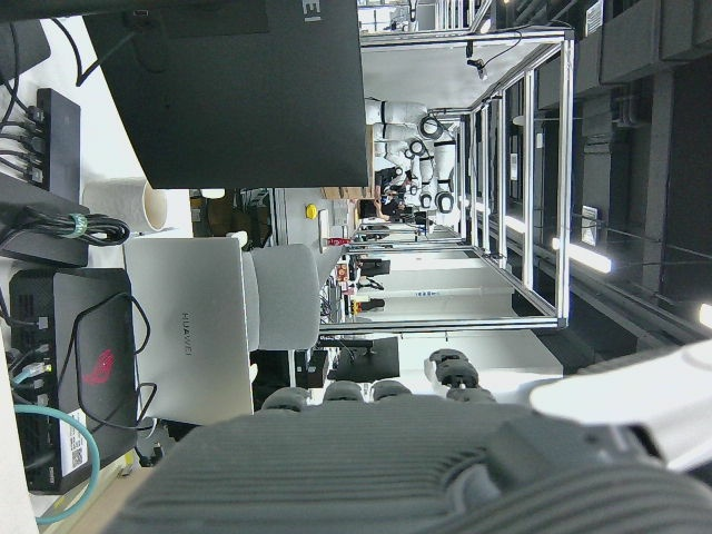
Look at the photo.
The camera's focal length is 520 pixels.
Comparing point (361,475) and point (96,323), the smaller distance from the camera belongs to point (361,475).
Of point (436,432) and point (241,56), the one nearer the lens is point (436,432).
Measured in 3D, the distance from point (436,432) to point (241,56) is 61.7 cm.
